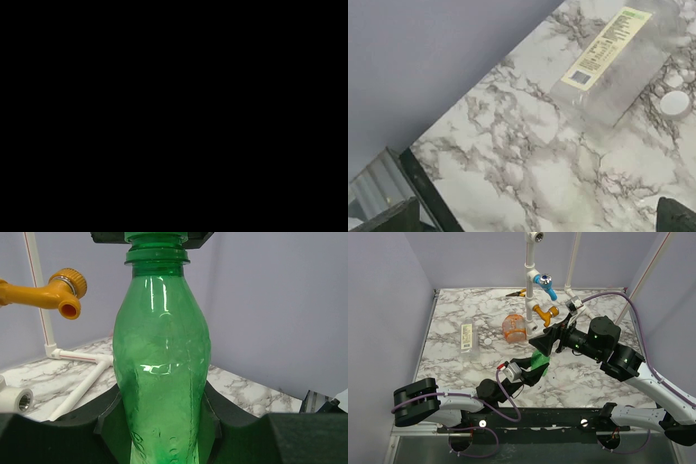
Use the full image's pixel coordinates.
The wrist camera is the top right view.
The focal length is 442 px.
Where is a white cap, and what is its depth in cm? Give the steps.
Pixel: (674, 101)
Edges: (660, 105), (691, 105)
Size in pixels = 691 - 660 = 31 px
Physical size ≈ 3.9 cm
Depth = focal length · physical size / size in pixels = 442 · 3.9 / 31 = 55.6 cm
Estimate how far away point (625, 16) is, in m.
0.590
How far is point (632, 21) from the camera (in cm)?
57.9
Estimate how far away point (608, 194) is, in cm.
56.5
